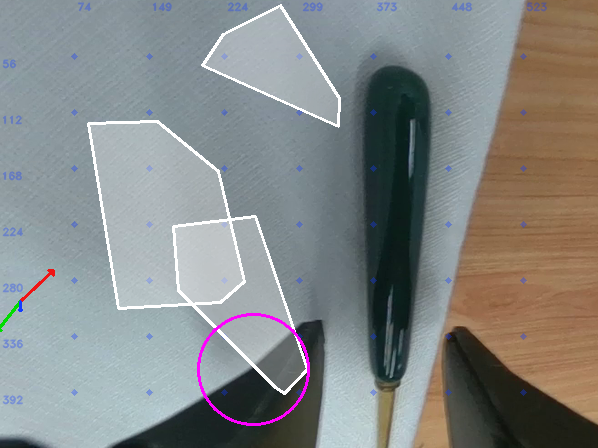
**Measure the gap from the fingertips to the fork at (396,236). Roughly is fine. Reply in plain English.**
The gap from the gripper tips to the fork at (396,236) is around 3 centimeters.

